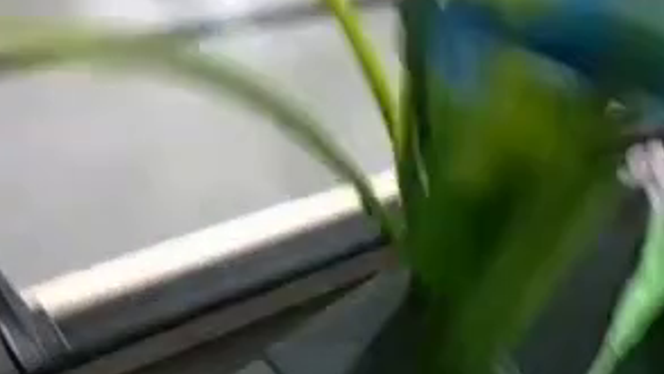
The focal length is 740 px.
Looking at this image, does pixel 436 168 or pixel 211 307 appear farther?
pixel 211 307

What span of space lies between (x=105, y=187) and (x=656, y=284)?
1.309 m

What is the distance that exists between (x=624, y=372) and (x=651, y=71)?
0.861 feet

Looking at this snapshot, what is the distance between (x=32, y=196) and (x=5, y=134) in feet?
0.586

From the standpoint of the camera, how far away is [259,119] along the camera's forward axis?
5.578ft

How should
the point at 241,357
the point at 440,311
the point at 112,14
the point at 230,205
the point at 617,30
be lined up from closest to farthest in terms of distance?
the point at 617,30 < the point at 440,311 < the point at 241,357 < the point at 230,205 < the point at 112,14

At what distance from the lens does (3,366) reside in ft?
0.905

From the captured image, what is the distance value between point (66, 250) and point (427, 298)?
4.531ft

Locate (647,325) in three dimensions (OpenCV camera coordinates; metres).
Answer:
(0.150, 0.067, 0.331)

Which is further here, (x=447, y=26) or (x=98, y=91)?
(x=98, y=91)

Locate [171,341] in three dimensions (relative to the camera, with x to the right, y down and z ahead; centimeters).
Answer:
(-6.1, 6.1, 31.0)

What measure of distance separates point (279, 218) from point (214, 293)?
1.78 inches

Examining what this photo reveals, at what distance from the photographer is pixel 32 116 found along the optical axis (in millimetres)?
1638

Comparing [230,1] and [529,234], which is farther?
[230,1]

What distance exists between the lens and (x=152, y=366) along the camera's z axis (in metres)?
0.306

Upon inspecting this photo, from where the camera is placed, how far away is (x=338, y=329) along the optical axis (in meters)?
0.084

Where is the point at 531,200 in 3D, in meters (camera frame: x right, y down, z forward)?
(0.027, 0.002, 0.098)

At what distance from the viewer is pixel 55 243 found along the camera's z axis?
1.418 m

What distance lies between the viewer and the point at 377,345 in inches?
3.18

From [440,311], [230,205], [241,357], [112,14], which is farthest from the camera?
[112,14]

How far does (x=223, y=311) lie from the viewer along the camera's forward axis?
1.049 feet

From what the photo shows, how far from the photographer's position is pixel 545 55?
90 mm

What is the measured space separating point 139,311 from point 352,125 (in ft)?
4.753
